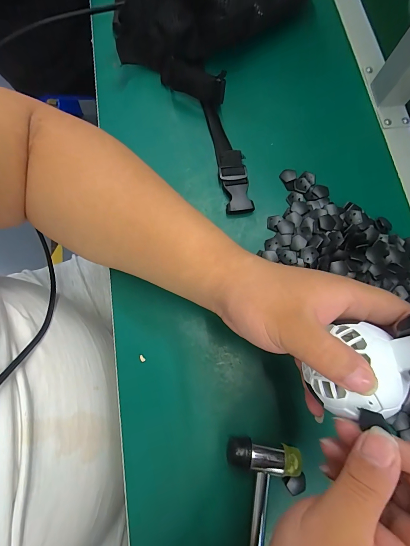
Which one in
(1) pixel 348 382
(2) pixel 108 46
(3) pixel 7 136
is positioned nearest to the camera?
(1) pixel 348 382

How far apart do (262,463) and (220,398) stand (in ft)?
0.205

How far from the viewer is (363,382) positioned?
0.158 metres

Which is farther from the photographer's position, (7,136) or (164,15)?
(164,15)

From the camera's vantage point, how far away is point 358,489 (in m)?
0.147

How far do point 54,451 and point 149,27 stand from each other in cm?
45.6

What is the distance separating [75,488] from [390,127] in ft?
1.733

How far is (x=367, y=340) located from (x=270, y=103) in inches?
13.61

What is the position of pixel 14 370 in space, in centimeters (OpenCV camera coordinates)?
(-15.5, 7.9, 23.3)

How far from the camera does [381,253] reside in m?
0.308

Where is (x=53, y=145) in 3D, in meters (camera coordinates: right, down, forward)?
(-0.127, -0.108, 0.240)

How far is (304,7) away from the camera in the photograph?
0.363 m

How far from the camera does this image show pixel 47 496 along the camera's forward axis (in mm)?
232

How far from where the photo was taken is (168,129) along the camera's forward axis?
34.8 cm

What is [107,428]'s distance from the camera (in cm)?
30.1

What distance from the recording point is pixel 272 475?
0.793 ft

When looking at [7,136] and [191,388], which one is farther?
[191,388]

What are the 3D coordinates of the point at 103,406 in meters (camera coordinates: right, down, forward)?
(-0.108, 0.142, 0.303)

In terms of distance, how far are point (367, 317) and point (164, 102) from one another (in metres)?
0.335

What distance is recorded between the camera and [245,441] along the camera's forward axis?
253mm

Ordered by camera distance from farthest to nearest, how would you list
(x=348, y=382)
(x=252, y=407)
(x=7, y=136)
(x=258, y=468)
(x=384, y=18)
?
(x=384, y=18), (x=252, y=407), (x=258, y=468), (x=7, y=136), (x=348, y=382)

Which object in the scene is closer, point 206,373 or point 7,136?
point 7,136
